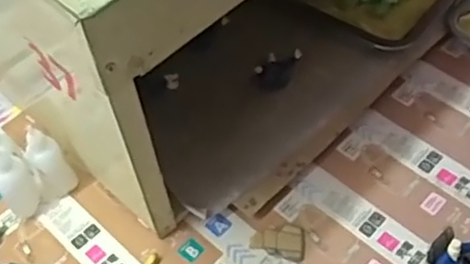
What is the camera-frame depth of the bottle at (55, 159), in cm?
59.6
